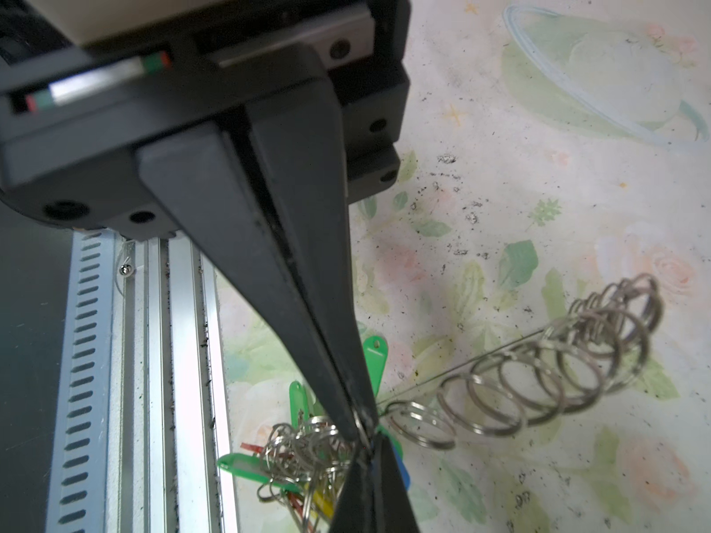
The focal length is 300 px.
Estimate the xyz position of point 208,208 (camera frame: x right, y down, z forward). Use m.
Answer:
(-0.032, -0.012, 0.068)

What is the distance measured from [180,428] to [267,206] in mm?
232

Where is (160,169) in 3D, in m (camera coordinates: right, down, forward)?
(-0.041, -0.019, 0.066)

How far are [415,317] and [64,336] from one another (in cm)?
30.0

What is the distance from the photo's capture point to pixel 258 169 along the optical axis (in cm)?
7.4

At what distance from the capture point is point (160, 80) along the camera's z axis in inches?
2.67

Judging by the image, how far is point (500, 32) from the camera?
1.264 ft

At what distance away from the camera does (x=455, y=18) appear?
1.322ft

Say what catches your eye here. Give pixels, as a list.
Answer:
- blue tag (404, 473)

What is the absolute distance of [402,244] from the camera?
0.901 feet

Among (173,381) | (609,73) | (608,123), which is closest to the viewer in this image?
(173,381)

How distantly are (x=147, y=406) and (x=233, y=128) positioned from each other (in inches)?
9.93

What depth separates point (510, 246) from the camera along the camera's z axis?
26.4 cm

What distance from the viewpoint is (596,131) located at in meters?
0.31

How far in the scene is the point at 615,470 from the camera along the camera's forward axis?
0.624 ft

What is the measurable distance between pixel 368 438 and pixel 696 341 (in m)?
0.30

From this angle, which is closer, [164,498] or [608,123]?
[164,498]

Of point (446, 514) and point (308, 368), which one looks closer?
point (308, 368)
